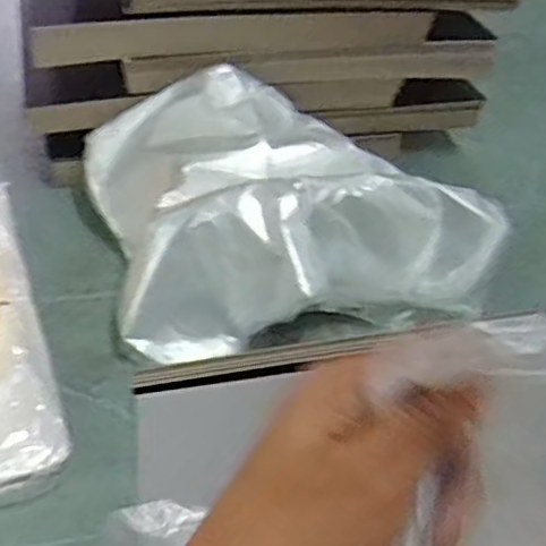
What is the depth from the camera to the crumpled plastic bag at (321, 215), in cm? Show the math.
Edge pixels: (94, 207), (503, 210)
Real size parallel to the image plane ≈ 35.5 cm
Apparent size = √((503 − 94)² + (210 − 207)²) = 409 px
Focal length ≈ 740 px
Distance = focal length × real size ÷ apparent size = 740 × 35.5 ÷ 409 = 64.2 cm
